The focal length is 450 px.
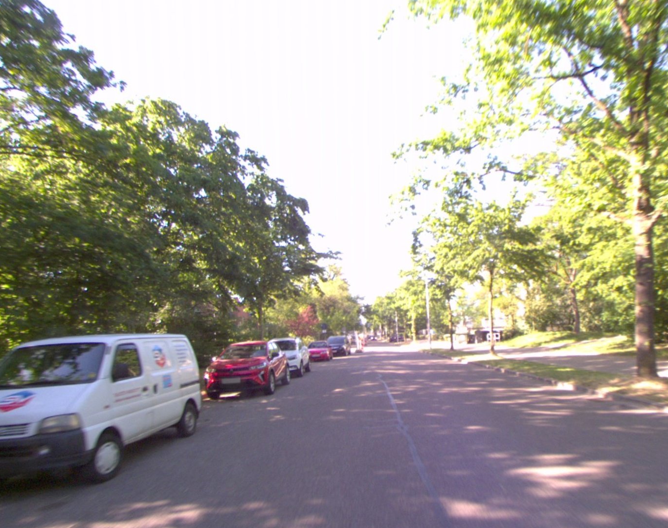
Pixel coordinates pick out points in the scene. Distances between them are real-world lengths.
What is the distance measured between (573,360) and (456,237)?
8267 mm

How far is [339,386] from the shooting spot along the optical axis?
14253 mm

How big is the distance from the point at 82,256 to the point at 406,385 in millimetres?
9018

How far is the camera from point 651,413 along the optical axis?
23.7ft

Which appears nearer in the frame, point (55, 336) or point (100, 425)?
point (100, 425)

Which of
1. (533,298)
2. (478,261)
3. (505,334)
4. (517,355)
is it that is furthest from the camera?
(505,334)

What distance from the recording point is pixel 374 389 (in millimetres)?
12919

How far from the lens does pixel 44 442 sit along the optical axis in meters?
4.87

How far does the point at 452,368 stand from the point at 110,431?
16.5 m

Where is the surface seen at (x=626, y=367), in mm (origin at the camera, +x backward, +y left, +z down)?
(-14296, -10556, 3613)

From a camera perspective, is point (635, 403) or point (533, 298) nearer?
point (635, 403)

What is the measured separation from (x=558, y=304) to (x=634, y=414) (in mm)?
36450

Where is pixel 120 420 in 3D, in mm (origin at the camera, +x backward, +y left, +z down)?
(-5822, 2640, 1986)

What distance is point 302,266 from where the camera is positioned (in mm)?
29164

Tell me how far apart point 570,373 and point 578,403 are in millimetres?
5121

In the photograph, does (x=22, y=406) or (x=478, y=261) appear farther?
(x=478, y=261)

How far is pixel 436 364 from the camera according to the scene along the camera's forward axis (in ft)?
73.5

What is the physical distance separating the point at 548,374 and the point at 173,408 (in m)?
11.8

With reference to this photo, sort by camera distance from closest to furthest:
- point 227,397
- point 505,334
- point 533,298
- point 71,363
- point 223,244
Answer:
point 71,363 < point 227,397 < point 223,244 < point 533,298 < point 505,334

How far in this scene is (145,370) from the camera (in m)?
6.72

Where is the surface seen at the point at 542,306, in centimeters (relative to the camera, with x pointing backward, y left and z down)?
(-3552, -1778, 345)

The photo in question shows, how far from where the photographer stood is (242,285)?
53.5ft

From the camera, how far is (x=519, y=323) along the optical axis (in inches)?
1628
